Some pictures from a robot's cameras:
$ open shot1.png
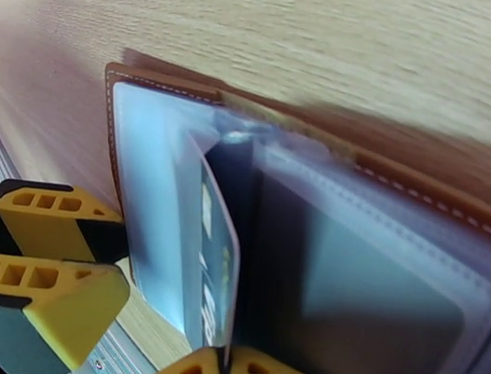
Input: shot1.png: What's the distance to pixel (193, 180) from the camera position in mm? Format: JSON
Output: {"result_mm": 109}
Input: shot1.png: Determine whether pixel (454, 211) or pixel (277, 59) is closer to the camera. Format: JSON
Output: {"result": "pixel (454, 211)"}
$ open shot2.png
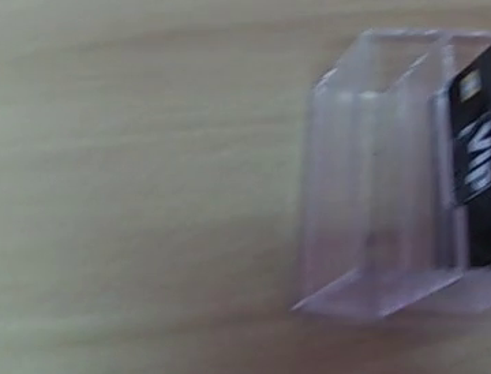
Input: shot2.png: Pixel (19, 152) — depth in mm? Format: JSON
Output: {"result_mm": 250}
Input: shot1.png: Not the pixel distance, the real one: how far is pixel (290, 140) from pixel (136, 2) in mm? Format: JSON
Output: {"result_mm": 77}
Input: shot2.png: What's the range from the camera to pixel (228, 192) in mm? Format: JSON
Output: {"result_mm": 239}
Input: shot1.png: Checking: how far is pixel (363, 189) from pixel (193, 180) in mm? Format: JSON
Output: {"result_mm": 53}
